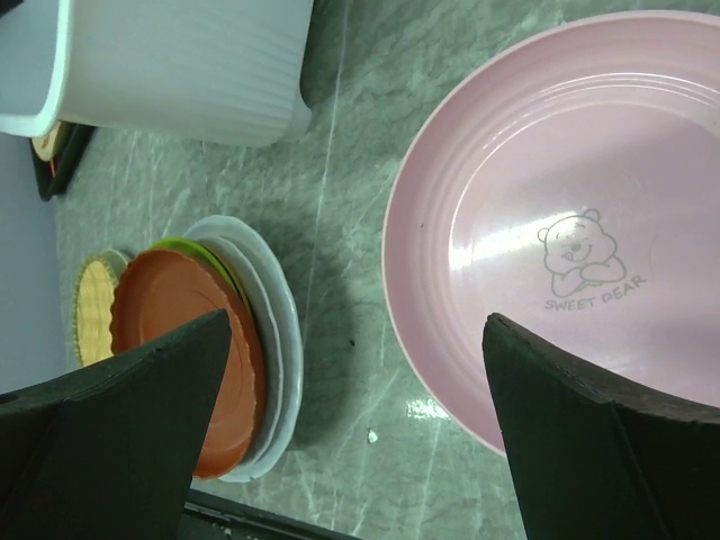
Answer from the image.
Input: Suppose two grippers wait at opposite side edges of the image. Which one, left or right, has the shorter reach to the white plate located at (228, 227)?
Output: left
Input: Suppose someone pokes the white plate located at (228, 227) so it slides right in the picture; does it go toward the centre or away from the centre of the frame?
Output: toward the centre
